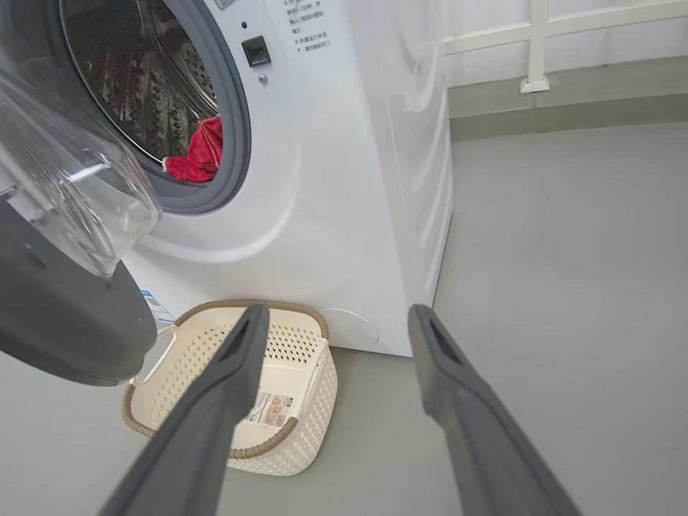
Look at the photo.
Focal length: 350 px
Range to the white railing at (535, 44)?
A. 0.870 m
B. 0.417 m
A
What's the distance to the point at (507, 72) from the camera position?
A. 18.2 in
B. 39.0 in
B
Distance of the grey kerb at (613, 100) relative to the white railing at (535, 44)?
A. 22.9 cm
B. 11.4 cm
A
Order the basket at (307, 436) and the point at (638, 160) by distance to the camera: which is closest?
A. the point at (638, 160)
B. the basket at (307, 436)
B
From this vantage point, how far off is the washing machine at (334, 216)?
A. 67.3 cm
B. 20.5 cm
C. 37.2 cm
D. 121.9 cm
C
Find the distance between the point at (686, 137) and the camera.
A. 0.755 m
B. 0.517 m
A
